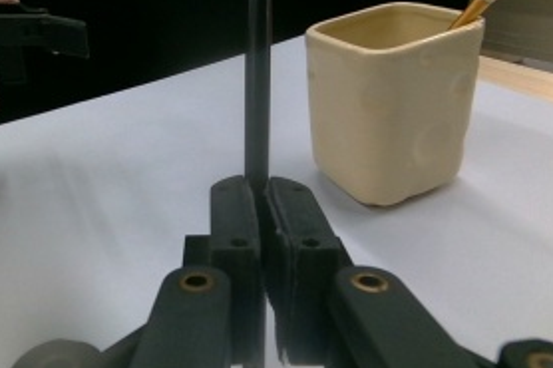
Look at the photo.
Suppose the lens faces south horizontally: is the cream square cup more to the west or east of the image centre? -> west
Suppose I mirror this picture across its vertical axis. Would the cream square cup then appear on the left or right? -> left
